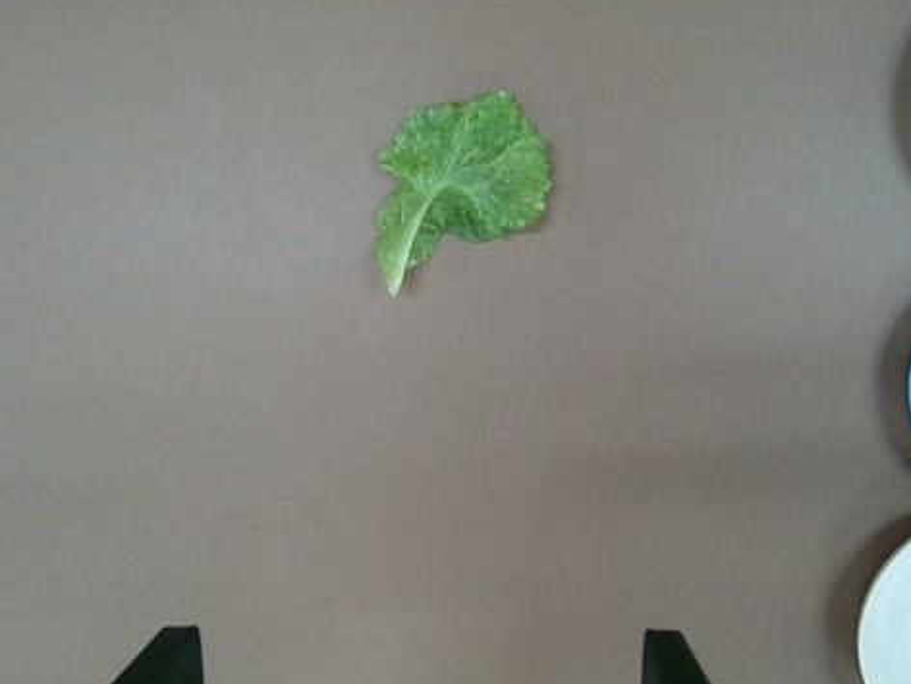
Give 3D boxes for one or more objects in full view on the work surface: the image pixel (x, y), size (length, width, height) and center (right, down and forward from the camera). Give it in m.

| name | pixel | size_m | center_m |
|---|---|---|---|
| green lettuce leaf | [477, 169] | [0.149, 0.115, 0.018] | [-0.005, -0.126, 0.589] |

